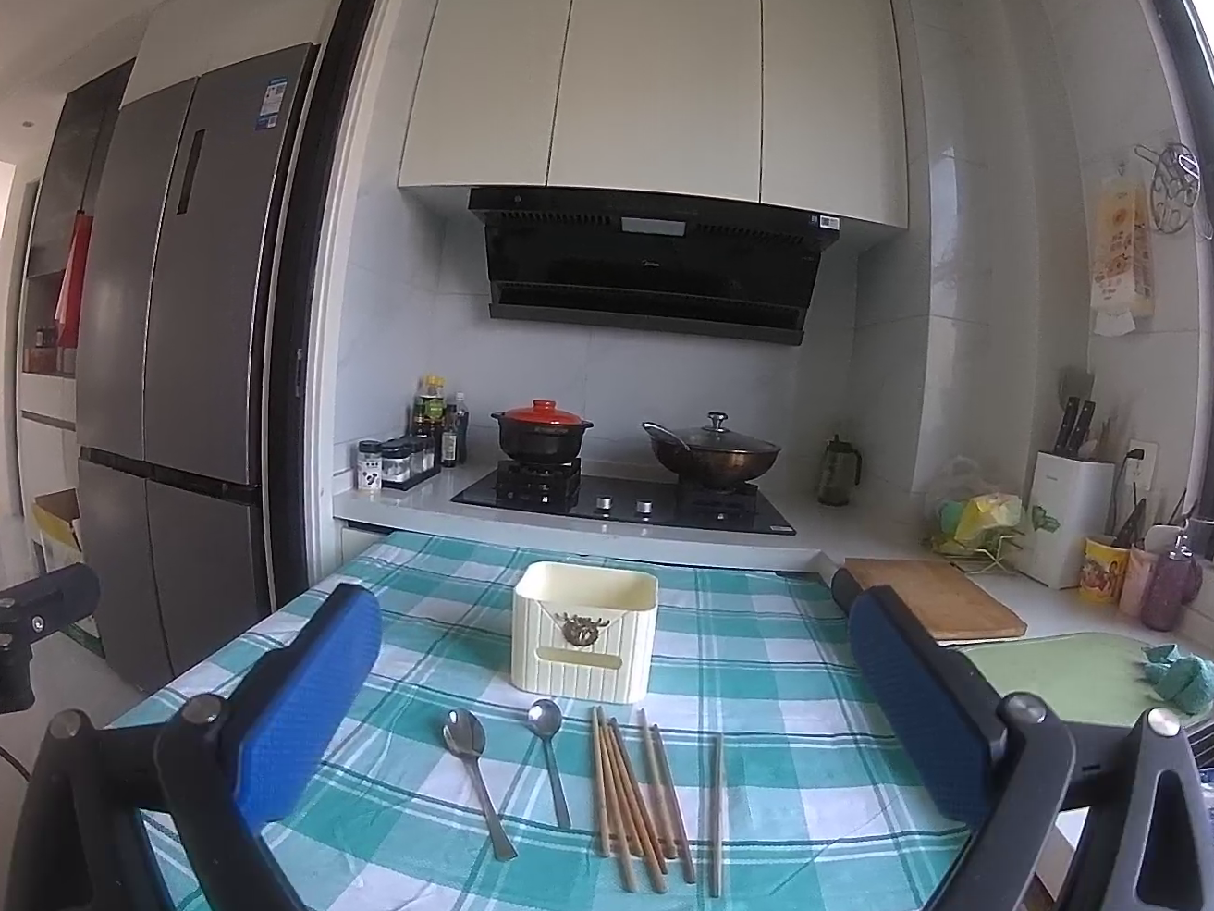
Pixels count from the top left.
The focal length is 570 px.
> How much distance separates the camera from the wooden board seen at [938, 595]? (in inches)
approx. 29.4 in
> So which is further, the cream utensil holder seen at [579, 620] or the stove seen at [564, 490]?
the stove
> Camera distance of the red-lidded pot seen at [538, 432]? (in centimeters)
approx. 131.1 cm
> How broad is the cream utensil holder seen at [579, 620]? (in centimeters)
approx. 15.5 cm
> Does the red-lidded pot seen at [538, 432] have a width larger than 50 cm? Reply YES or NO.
NO
